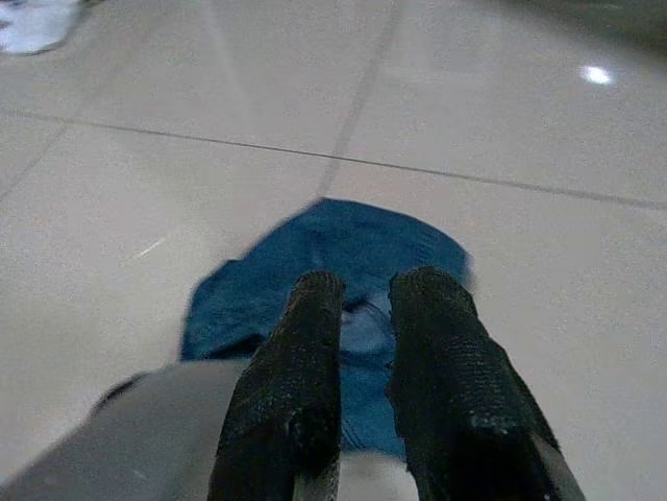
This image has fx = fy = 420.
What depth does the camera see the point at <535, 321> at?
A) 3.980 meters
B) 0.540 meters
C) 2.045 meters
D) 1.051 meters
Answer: B
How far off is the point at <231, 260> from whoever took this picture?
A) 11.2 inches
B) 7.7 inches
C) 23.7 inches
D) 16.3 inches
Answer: C
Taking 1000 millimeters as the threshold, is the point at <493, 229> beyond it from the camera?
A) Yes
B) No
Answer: B
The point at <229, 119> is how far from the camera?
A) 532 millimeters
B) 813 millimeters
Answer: B
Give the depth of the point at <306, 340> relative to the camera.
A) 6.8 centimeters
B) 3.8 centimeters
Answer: A
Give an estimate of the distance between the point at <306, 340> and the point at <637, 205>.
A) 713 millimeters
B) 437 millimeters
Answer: A
